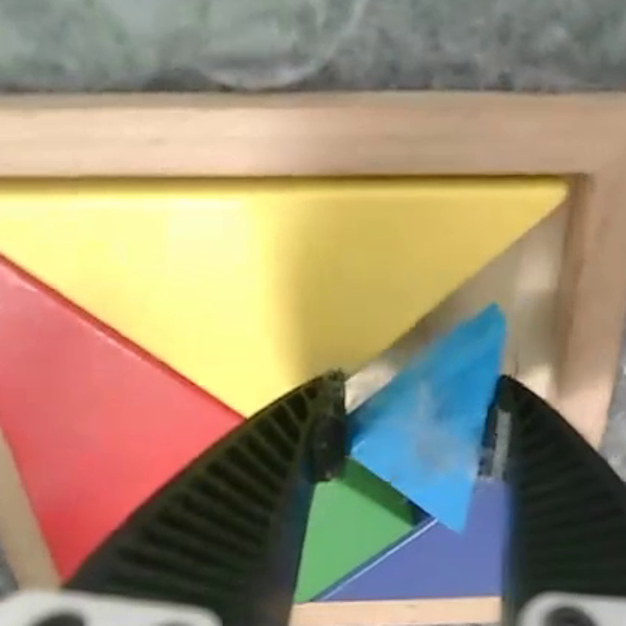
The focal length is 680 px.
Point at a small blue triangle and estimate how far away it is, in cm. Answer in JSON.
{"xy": [416, 432], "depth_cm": 11.3}
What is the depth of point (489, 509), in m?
0.142
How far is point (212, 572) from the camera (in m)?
0.082
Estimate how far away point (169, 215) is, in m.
0.103
